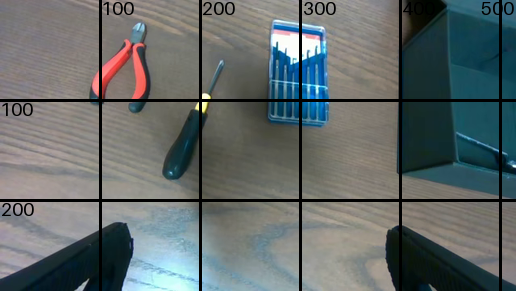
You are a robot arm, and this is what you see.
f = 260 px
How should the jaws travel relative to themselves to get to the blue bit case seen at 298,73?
I can touch the blue bit case seen at 298,73 with my fingertips by moving 4.7 cm to the right, 1.1 cm up and 25.5 cm forward.

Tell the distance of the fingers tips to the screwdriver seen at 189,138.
The distance from the fingertips to the screwdriver seen at 189,138 is 19.5 cm.

